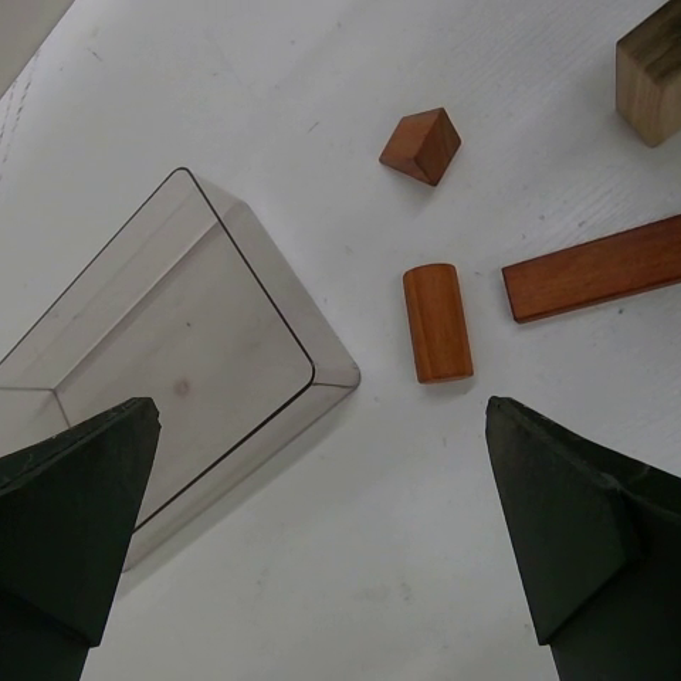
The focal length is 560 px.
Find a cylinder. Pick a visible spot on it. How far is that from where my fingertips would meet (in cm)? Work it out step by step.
Where the fingertips would meet: at (317, 409), depth ≈ 14.9 cm
Cylinder: at (440, 341), depth ≈ 28.1 cm
Forward = object depth − fingertip depth = 28.1 − 14.9 = 13.2 cm
Right of the fingertips ≈ 5.7 cm
Down from the fingertips ≈ -2.0 cm
Distance = √(forward² + right² + down²) = √(13.2² + 5.7² + (-2.0)²) = 14.5 cm
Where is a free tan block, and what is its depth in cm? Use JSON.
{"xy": [670, 60], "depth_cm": 21.7}
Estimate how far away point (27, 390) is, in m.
0.422
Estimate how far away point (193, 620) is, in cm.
36.3
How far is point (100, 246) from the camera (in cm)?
43.2
